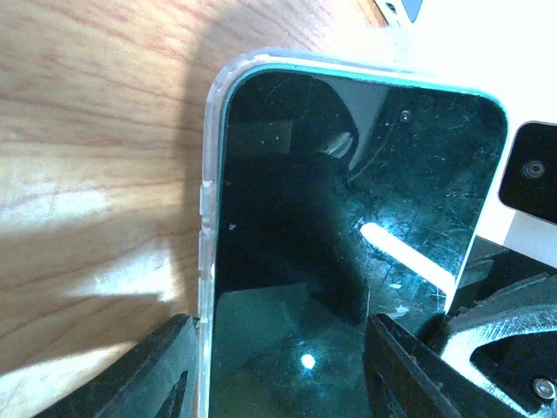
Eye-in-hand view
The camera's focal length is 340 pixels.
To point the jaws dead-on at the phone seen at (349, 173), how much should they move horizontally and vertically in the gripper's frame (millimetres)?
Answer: 18 to the right, 43 up
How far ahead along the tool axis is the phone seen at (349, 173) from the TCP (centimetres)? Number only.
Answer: 1.3
